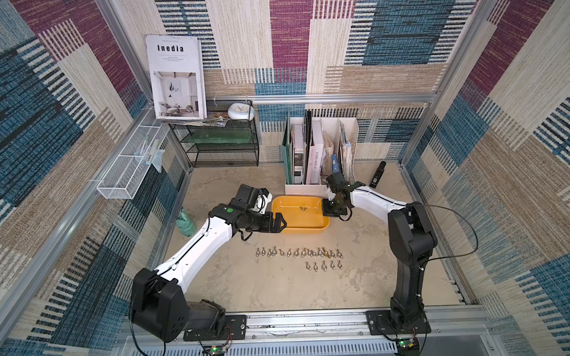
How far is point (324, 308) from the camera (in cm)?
79.0
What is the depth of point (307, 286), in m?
0.84
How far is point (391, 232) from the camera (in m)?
0.55
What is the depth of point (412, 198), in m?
1.10
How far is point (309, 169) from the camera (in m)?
0.96
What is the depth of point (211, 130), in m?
1.09
